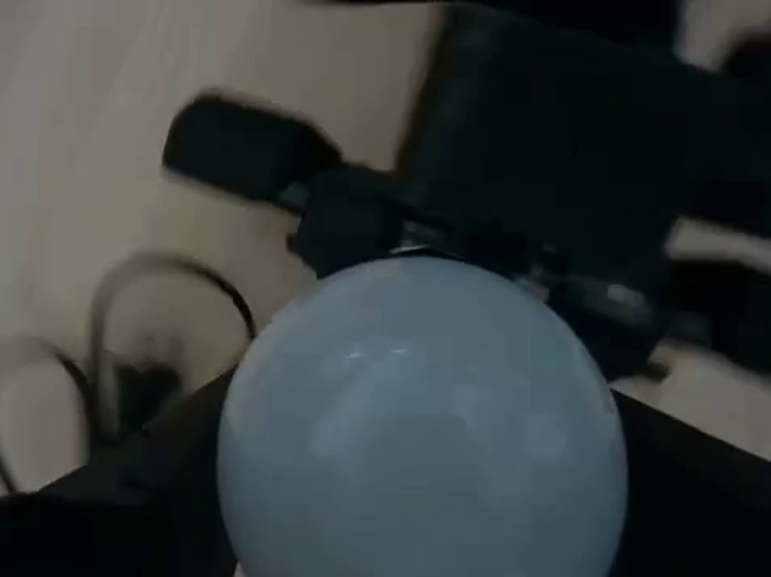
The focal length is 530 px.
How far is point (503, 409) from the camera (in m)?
0.065
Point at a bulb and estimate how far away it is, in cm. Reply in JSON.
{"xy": [422, 459], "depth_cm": 6.4}
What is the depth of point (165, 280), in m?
0.222
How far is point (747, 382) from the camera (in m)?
0.213
